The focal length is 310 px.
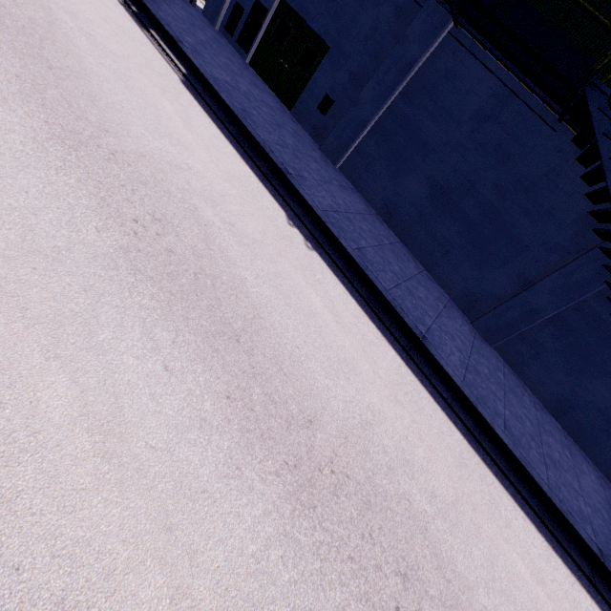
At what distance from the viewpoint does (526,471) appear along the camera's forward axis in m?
5.89

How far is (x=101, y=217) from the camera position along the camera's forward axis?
11.4ft

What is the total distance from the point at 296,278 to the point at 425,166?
7.01 meters

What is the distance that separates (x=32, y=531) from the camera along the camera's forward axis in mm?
1797

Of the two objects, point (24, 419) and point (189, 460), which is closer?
point (24, 419)

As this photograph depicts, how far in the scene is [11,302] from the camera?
2.43 metres

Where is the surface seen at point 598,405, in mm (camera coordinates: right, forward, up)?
(8276, 8641, -2822)

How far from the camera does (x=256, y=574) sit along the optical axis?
236 centimetres

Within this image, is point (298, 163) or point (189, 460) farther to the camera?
point (298, 163)

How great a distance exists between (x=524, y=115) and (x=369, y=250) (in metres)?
5.55

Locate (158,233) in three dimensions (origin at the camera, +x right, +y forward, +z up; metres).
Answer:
(-1.88, 3.88, 0.92)

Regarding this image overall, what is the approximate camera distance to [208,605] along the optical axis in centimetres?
208

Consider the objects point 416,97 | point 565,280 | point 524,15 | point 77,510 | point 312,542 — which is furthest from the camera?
point 416,97

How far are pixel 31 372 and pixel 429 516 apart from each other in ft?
14.8

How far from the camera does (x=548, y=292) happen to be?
8.51 metres

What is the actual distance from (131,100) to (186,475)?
620 centimetres

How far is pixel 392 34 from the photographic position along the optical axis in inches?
367

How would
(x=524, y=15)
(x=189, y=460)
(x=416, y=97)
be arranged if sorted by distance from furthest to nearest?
(x=416, y=97), (x=524, y=15), (x=189, y=460)

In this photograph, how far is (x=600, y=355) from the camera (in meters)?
8.38

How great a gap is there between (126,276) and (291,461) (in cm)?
259

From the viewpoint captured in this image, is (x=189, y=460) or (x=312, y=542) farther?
(x=312, y=542)

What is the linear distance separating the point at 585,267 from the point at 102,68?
1171 cm

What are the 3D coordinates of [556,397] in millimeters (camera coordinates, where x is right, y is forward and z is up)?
(7485, 9125, -2752)
